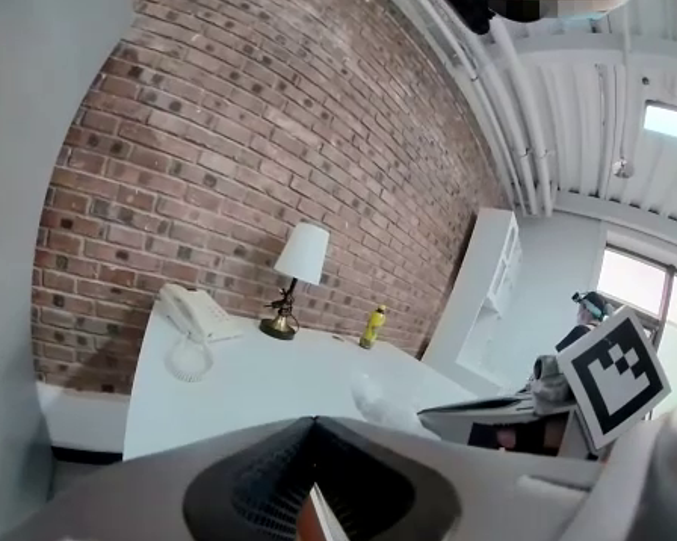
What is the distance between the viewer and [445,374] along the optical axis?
5.145 ft

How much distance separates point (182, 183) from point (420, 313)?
63.66 inches

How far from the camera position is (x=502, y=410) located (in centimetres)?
12.7

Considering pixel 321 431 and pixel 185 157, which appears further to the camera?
pixel 185 157

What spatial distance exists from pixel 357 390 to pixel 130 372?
850 millimetres

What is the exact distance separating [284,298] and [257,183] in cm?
40.4

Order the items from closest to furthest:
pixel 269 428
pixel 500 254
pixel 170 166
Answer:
pixel 269 428 → pixel 170 166 → pixel 500 254

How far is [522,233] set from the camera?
8.985 feet

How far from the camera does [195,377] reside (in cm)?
34.2

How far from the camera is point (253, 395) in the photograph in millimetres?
373

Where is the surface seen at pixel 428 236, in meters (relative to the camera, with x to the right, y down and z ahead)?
(0.581, -0.229, 1.472)

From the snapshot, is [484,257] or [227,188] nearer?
[227,188]

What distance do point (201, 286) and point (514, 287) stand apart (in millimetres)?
3208

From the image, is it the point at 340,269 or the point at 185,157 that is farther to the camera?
the point at 340,269

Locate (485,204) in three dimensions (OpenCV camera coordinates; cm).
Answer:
(141.7, -67.0, 206.1)

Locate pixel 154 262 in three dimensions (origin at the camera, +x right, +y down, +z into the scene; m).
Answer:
(-0.554, -0.044, 0.586)

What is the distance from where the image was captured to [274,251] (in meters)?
0.836

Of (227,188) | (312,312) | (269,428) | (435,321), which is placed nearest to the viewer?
(269,428)

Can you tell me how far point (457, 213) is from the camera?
1.682 meters

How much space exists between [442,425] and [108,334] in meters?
0.890

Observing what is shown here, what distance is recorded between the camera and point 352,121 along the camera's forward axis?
3.061ft

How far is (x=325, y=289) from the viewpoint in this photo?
3.364 ft

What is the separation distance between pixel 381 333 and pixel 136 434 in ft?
4.385
